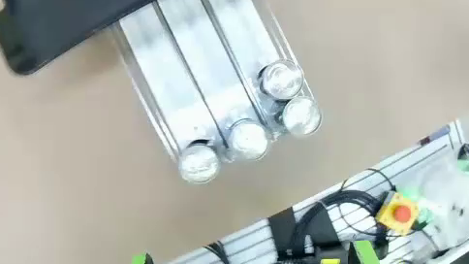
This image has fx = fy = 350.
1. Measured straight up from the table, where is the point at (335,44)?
roughly 0.0 cm
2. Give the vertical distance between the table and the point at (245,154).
roughly 14.1 cm
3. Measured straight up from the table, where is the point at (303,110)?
roughly 14.1 cm
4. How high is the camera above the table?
roughly 58.4 cm
